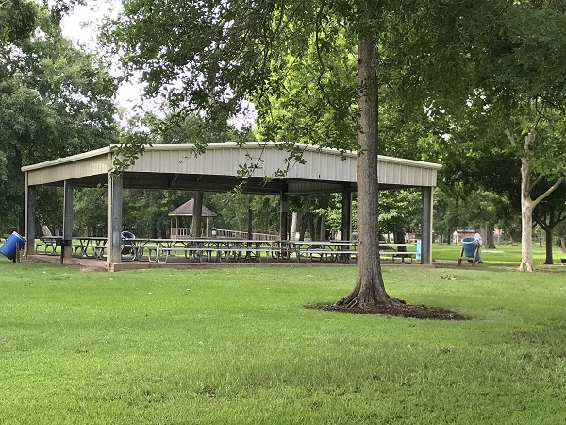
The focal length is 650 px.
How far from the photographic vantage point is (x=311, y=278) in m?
16.3

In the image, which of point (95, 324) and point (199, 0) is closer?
point (199, 0)

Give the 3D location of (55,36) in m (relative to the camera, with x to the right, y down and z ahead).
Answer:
(-9.50, -7.34, 26.92)

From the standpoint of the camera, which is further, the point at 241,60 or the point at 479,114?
the point at 479,114

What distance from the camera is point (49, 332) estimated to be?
749 centimetres

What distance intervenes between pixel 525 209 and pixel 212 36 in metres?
19.5

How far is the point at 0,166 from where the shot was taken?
72.8ft

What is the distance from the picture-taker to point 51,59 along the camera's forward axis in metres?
27.2

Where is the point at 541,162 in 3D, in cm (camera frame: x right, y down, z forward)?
(765, -146, 1906)

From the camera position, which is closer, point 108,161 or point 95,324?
point 95,324

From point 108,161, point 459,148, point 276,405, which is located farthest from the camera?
point 459,148

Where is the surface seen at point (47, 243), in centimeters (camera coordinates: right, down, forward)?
(-947, 123, 2597)

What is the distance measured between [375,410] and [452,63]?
3800mm

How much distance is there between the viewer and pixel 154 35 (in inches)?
208

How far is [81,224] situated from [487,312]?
64828 mm

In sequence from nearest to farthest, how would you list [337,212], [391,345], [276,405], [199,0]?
[276,405]
[199,0]
[391,345]
[337,212]

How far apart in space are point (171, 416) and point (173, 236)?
158 ft

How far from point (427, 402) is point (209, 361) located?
2.18 m

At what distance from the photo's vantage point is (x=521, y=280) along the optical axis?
16953 millimetres

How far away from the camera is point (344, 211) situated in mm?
24344

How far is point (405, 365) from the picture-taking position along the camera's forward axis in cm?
601

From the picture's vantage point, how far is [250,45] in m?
6.09

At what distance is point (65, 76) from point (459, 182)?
16920mm
